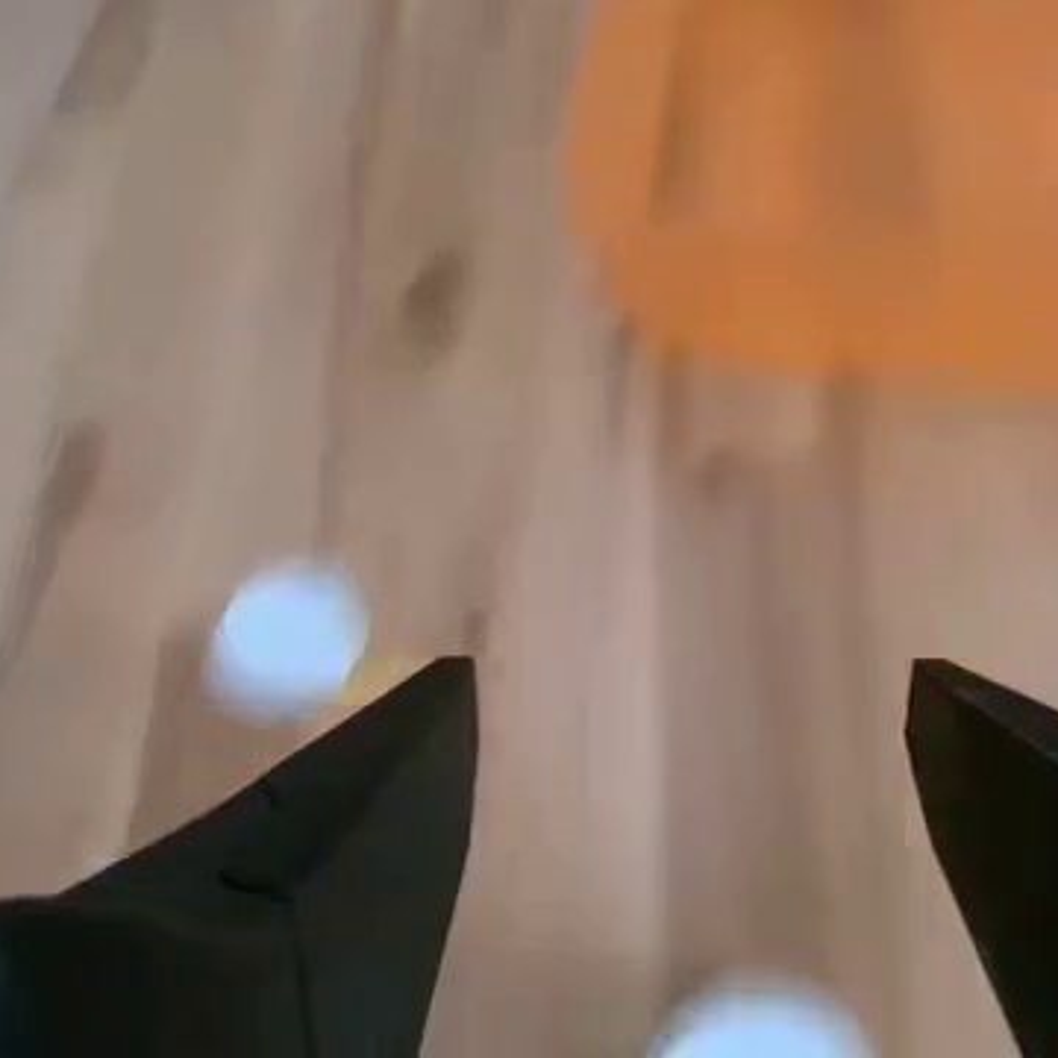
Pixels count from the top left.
[INFO] camera depth of the white cap near (295, 621): 10 in
